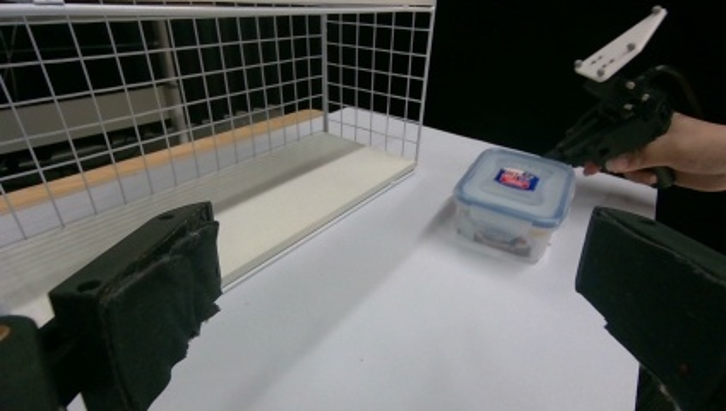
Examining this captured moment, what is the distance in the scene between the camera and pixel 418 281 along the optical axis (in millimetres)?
299

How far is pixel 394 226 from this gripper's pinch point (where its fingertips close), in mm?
254

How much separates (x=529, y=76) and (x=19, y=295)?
0.74 m

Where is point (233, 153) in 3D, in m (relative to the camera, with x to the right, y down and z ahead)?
(-0.159, -0.065, 0.456)

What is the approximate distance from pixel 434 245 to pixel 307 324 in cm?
14.2

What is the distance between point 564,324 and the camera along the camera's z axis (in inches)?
10.48

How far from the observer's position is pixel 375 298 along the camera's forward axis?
0.921ft

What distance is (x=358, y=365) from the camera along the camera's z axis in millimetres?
231

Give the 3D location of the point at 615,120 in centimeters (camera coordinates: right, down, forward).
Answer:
(24.6, -8.3, 36.0)

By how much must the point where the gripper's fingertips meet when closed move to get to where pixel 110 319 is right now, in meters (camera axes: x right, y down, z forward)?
(-0.048, 0.010, -0.058)

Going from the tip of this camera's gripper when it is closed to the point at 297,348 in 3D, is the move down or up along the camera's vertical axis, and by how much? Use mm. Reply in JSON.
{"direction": "down", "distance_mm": 85}

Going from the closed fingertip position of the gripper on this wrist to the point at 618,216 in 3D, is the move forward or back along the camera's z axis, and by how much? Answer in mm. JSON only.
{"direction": "back", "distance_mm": 30}

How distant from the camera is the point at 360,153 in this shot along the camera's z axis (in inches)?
19.20

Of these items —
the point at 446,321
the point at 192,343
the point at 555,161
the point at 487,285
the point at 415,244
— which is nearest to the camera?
the point at 192,343

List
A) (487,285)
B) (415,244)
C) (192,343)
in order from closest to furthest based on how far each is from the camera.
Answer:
(192,343), (487,285), (415,244)

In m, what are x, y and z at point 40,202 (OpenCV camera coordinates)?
(-0.311, -0.003, 0.355)

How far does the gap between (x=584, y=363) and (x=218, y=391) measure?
227 millimetres

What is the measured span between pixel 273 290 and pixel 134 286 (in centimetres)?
23.0

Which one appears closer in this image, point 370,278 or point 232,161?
point 370,278

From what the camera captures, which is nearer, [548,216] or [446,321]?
[446,321]

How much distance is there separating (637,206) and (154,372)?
0.51 meters

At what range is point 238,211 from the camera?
1.154 ft

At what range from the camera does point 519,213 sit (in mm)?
315

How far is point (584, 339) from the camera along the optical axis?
255mm

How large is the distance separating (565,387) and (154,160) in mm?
458

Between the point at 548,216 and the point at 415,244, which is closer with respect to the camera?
the point at 548,216

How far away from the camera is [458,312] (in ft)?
0.90
